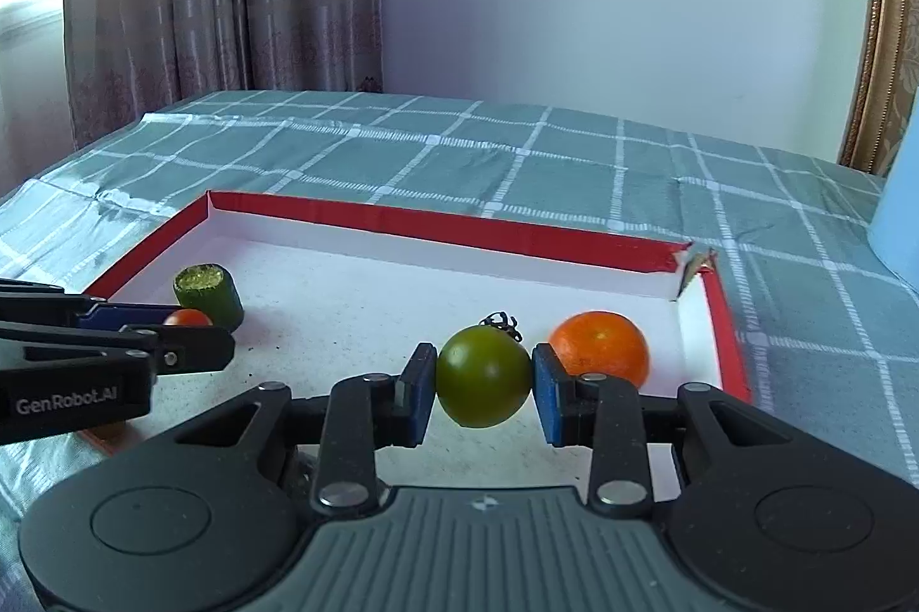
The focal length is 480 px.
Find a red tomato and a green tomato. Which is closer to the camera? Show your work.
Red tomato: at (187, 315), depth ≈ 16.9 cm
Green tomato: at (483, 369), depth ≈ 12.4 cm
Depths: 12.4 < 16.9
Answer: green tomato
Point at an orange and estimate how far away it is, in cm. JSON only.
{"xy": [592, 341], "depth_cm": 18.6}
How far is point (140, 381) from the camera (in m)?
0.10
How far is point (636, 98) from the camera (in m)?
1.00
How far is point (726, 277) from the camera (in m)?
0.28
